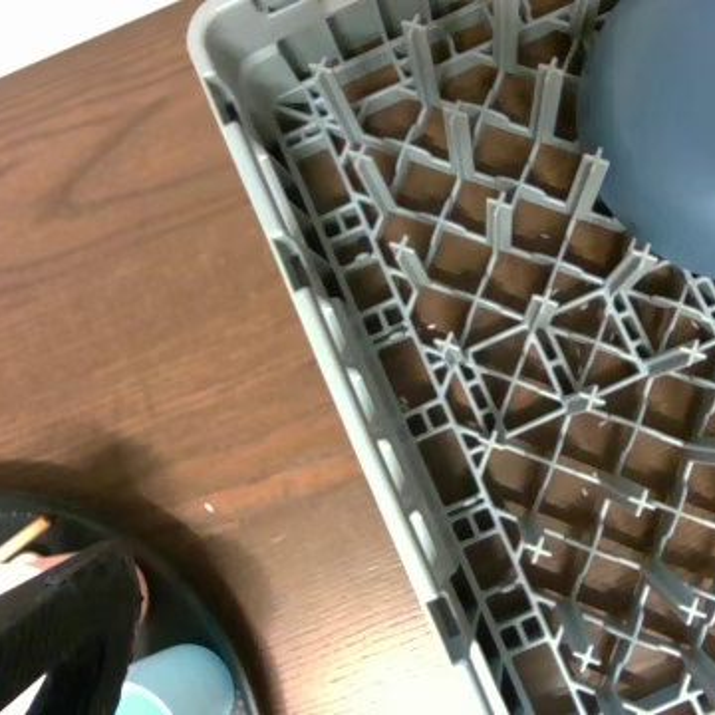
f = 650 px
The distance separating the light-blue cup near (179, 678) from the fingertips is 12.3 in.
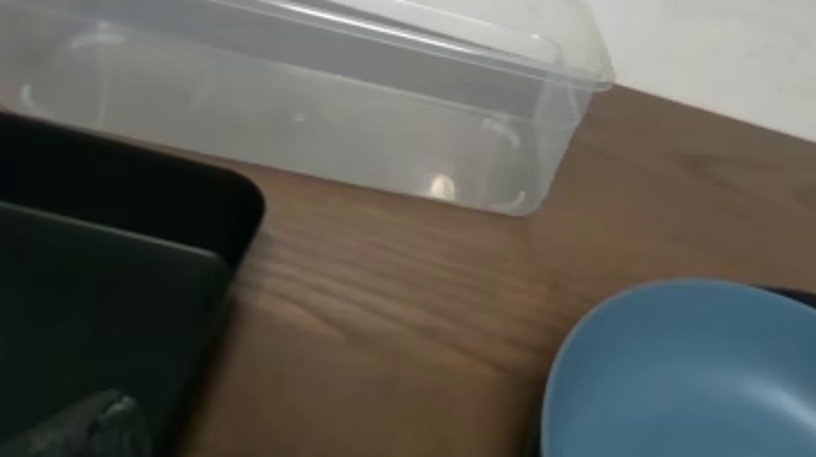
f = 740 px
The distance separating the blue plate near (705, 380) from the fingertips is 10.2 in.
